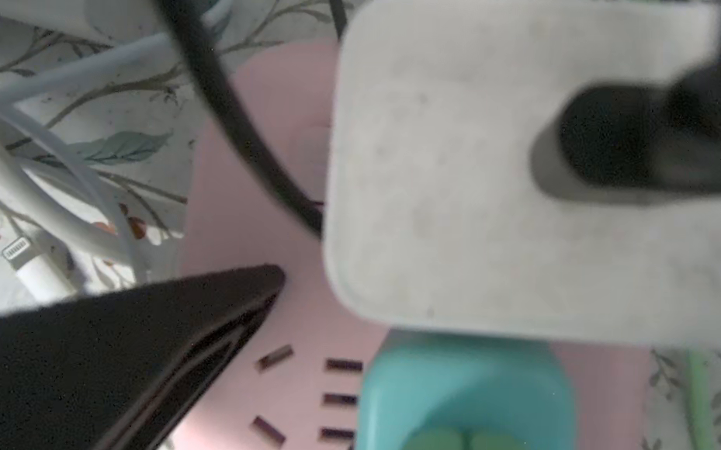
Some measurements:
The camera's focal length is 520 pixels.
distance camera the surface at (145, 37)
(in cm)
I'd estimate 15.2cm.

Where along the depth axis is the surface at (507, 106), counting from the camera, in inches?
It's 1.9in away.

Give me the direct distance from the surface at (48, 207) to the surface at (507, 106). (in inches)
Looks like 5.7in.

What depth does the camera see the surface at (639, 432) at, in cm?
Estimated at 9.8cm.

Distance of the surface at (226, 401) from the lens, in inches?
Around 4.6in.

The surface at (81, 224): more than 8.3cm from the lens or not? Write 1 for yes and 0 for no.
1

